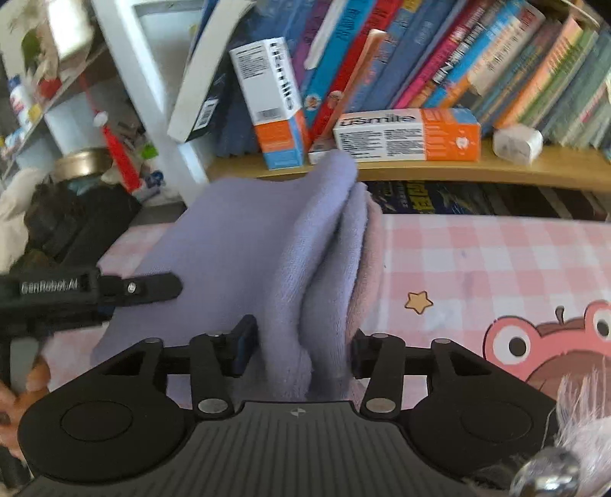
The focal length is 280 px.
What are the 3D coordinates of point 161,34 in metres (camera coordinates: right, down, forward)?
(-0.181, -0.297, 0.268)

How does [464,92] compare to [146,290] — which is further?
[464,92]

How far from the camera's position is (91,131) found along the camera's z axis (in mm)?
519

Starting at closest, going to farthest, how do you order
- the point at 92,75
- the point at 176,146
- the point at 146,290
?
the point at 146,290 < the point at 176,146 < the point at 92,75

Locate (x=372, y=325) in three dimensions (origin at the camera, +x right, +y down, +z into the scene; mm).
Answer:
(52, 48, 184)

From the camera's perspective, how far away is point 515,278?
0.170 m

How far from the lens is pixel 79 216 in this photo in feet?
1.275

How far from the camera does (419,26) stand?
0.649 feet

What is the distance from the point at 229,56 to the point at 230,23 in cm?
3.9

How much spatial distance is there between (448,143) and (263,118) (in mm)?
187

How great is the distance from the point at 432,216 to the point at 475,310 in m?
0.109

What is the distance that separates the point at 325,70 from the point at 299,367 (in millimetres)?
294

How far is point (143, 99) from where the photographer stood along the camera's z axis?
25.2 cm

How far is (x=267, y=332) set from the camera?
10.7 cm

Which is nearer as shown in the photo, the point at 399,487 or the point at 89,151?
the point at 399,487

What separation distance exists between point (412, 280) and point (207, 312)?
0.147 m

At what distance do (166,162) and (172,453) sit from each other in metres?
0.337

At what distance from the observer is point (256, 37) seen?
257mm

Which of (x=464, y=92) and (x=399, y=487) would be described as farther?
(x=464, y=92)

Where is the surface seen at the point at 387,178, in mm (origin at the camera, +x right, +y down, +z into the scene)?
(91, -76, 266)

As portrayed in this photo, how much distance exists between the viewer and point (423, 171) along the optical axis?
0.809 ft

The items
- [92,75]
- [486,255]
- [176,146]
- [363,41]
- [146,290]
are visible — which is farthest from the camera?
[92,75]

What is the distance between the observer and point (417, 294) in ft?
0.627
